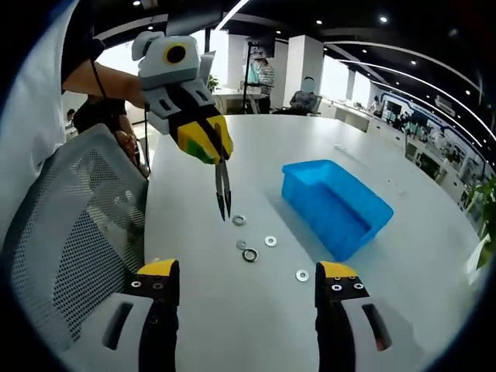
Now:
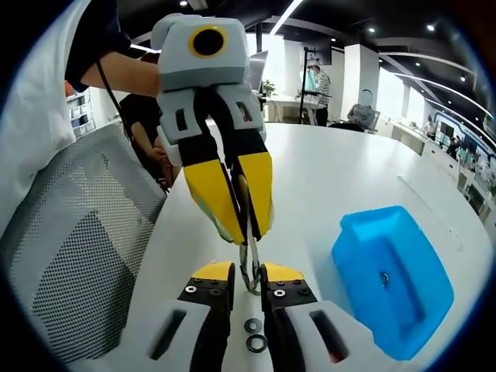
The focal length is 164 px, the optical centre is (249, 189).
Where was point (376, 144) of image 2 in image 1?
[317, 124]
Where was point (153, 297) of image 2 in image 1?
[161, 249]
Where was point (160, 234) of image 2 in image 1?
[152, 205]
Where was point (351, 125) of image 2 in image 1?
[294, 111]
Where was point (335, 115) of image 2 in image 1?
[277, 103]
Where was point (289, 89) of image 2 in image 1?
[232, 82]
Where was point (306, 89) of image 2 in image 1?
[249, 81]
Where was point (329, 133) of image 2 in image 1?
[273, 118]
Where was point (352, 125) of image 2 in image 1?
[294, 110]
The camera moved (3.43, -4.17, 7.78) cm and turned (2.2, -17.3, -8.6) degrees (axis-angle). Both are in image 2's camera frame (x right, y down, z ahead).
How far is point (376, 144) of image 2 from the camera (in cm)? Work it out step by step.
Match in image 1: (317, 124)
Lens distortion: too large to triangulate
Estimated depth ≈ 55.1 cm
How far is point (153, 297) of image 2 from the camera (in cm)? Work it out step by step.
Match in image 1: (161, 249)
Lens distortion: too large to triangulate
Estimated depth ≈ 11.8 cm
